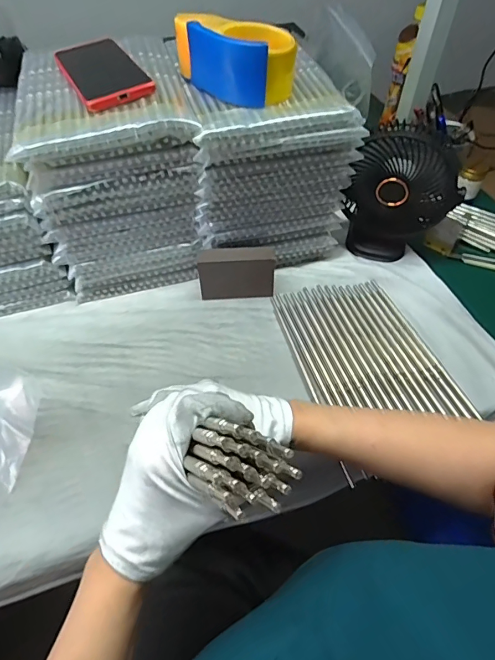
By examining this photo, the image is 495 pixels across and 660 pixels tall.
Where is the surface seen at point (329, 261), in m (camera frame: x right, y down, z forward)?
(0.120, -0.101, 0.632)

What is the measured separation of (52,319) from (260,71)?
0.39 meters

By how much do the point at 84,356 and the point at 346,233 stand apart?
43.3cm

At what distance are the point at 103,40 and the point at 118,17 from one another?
1.746 ft

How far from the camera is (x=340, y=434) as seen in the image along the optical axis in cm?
36.8

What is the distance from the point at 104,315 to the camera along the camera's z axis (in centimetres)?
57.4

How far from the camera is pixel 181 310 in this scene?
576 millimetres

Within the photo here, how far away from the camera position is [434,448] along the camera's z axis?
34.2 centimetres

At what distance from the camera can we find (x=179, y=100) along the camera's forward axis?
1.542 feet

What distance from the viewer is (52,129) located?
432 mm

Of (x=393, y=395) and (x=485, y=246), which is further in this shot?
(x=485, y=246)

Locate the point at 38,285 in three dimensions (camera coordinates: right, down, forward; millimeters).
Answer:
(-273, -58, 564)

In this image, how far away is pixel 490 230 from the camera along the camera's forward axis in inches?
26.09

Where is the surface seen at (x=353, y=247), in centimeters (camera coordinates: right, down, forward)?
(15.8, -12.3, 64.1)

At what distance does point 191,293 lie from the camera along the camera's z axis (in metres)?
0.60

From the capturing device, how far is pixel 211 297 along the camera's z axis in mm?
589

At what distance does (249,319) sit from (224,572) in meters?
0.29

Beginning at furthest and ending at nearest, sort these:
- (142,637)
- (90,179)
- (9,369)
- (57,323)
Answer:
(57,323) > (9,369) > (90,179) > (142,637)

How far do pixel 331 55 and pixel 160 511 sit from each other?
76.7 cm

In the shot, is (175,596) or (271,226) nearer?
(175,596)

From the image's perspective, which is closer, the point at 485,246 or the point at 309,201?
the point at 309,201

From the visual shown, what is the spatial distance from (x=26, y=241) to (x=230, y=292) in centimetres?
25.8

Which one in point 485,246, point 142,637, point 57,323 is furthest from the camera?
point 485,246
